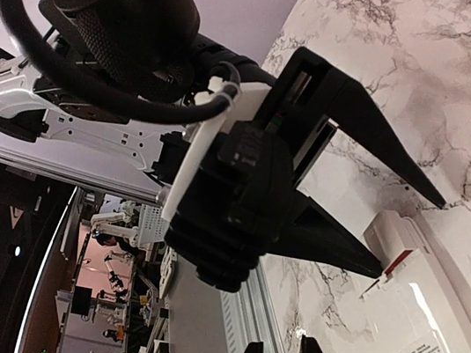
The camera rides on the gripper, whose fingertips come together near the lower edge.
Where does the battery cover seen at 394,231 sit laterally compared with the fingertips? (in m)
Right: 0.07 metres.
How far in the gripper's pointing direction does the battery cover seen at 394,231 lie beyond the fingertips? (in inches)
About 3 inches.
